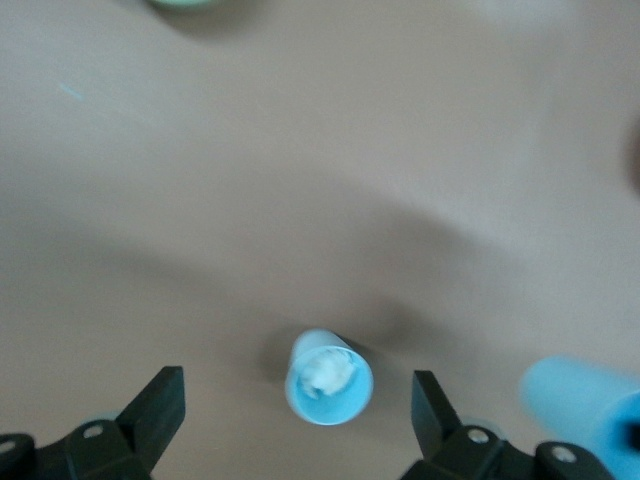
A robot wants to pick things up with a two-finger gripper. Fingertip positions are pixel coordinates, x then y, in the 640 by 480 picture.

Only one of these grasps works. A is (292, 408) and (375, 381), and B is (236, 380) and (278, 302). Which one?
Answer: A

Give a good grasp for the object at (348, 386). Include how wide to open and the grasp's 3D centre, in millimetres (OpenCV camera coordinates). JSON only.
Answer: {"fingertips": [[283, 380], [363, 350]], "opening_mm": 90, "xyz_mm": [1, 128, 410]}

